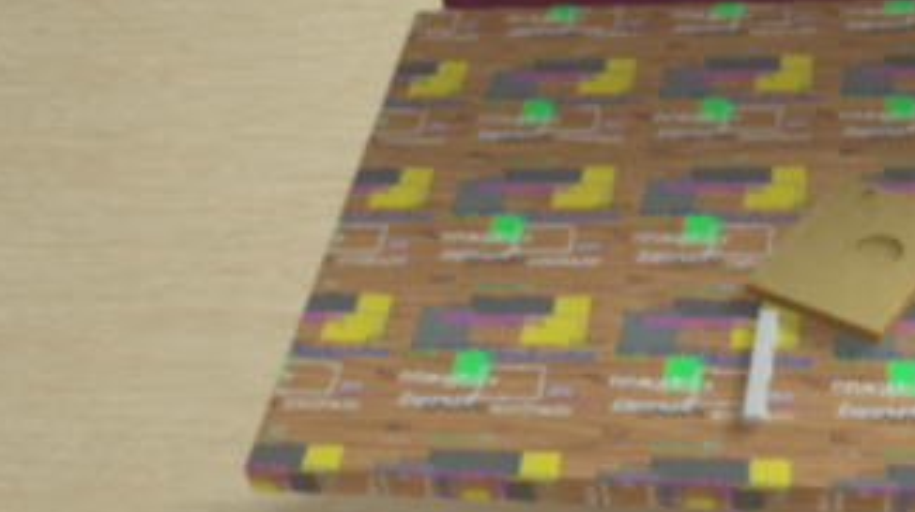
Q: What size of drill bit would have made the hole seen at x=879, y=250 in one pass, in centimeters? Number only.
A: 4
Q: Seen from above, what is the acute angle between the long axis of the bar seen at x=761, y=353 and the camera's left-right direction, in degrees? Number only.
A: 75
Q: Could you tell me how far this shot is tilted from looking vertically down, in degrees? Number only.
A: 50
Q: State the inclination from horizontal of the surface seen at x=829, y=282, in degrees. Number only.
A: 0
